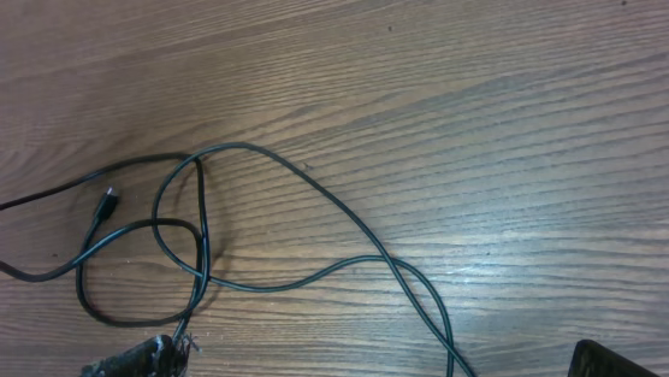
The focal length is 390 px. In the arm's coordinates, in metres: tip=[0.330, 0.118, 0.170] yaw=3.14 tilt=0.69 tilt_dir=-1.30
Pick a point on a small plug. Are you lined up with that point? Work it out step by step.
Small plug: pixel (108, 202)
Spot straight below the gripper: (439, 325)
Gap right in the image: about -0.295 m
Gap up in the image: about 0.103 m
Image right, in the arm's axes = (cos(yaw), sin(yaw)) = (cos(3.14), sin(3.14)) = (-1.000, 0.002)
Image up, in the arm's axes = (-sin(yaw), cos(yaw)) = (-0.002, -1.000)
Move = gap right * image right + gap up * image up = -0.295 * (-1.000, 0.002) + 0.103 * (-0.002, -1.000) = (0.295, -0.104) m
Target = tip + move = (0.330, 0.118) + (0.295, -0.104) = (0.625, 0.014) m
Length of the move = sqrt(0.295^2 + (-0.104)^2) = 0.313 m
Lined up (within 0.02 m)? 0.313 >= 0.02, so no
